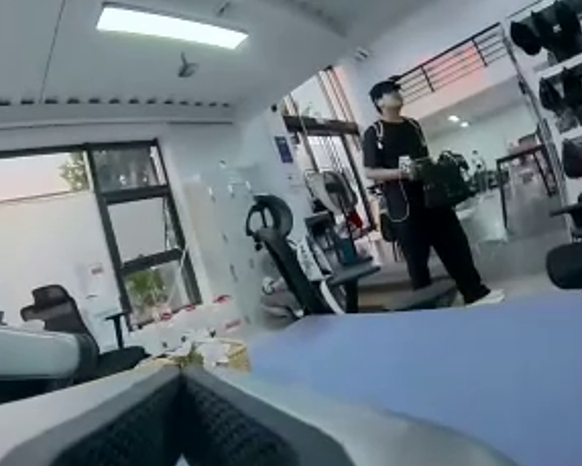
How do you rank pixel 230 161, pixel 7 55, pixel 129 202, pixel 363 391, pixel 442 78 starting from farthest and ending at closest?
pixel 442 78 > pixel 230 161 > pixel 129 202 > pixel 7 55 > pixel 363 391

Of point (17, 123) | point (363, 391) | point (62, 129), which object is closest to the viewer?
point (363, 391)

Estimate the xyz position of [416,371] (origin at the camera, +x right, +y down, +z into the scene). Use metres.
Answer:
(0.220, 0.228, 0.515)

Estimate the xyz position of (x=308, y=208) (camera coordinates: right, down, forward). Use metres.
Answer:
(0.293, -0.404, 5.266)

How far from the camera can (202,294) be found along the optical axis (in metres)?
3.653

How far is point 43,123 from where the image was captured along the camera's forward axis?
2301mm

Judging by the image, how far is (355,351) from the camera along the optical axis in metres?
0.656

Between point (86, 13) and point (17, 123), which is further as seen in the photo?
point (17, 123)

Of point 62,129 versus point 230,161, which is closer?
point 62,129

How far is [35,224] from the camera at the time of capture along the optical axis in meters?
2.406

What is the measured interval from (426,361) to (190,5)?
271.3 centimetres

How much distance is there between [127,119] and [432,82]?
728.5 cm

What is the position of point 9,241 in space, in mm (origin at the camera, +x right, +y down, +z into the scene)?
(-2724, 111, 2177)

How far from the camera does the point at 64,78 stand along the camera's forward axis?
2.104 m

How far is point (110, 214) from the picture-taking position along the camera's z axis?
3.057m

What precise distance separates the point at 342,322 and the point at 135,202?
10.603 feet

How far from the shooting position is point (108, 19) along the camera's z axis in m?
1.391

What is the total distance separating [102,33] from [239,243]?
2493 mm

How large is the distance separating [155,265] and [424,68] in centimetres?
780.2

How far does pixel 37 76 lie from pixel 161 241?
2304 millimetres

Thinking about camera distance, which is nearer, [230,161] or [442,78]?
[230,161]

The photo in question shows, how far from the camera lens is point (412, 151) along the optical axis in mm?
2334

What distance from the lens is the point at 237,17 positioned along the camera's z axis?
2405 mm
